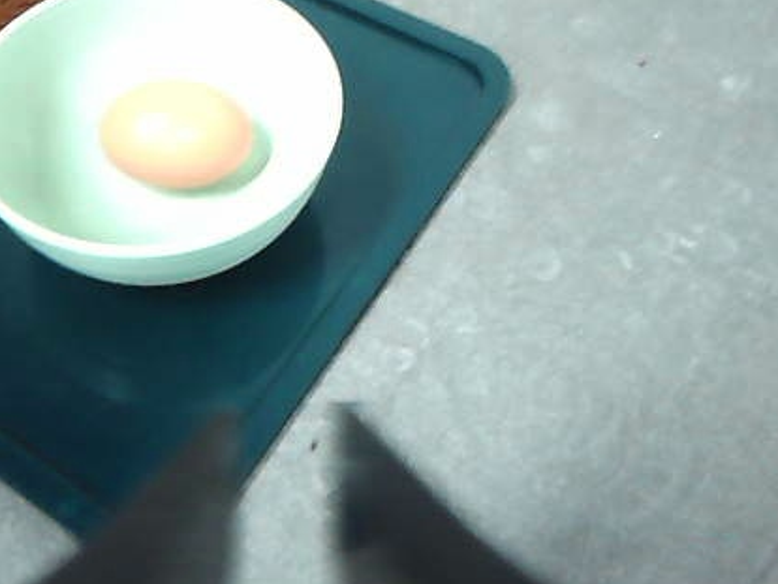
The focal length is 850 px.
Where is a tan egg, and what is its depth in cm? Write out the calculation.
Pixel: (177, 134)
Edge pixels: (100, 135), (252, 135)
Apparent size = 252 - 100 = 152 px
Actual size ≈ 6.2 cm
Depth = focal length * actual size / apparent size = 850 * 6.2 / 152 = 34.7 cm
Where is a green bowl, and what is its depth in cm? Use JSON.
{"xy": [38, 91], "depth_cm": 32.9}
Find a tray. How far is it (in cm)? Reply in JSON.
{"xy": [64, 378], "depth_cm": 30.4}
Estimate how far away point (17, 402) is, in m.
0.298
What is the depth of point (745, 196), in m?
0.354
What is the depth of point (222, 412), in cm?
29.7
